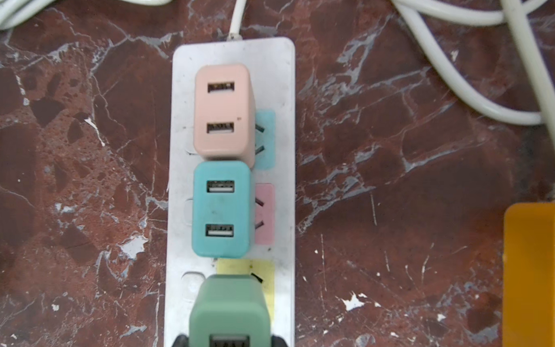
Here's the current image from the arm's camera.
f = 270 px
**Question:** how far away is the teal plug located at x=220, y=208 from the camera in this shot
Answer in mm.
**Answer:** 116

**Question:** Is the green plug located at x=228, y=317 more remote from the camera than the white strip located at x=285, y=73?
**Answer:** No.

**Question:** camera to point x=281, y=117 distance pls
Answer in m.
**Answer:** 0.170

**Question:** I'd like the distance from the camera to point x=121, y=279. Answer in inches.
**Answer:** 7.2

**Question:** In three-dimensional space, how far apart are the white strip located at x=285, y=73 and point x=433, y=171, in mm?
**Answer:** 113

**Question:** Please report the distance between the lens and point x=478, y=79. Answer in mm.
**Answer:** 209

